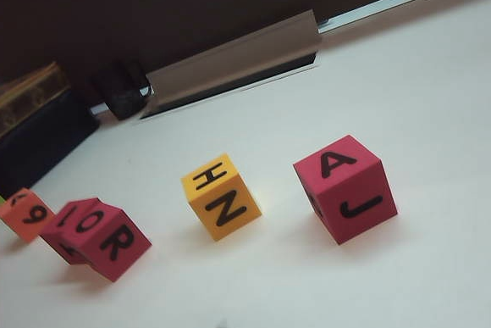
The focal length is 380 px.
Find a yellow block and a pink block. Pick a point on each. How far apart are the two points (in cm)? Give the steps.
Yellow block: pixel (220, 197), depth ≈ 33.2 cm
Pink block: pixel (345, 188), depth ≈ 26.2 cm
Gap across the image ≈ 9.4 cm
Depth gap = 33.2 - 26.2 = 7.0 cm
Total distance = √(gap across the image² + depth gap²) = √(9.4² + 7.0²) = 11.7 cm
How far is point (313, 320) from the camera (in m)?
0.24
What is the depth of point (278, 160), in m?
0.42
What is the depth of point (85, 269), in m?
0.41
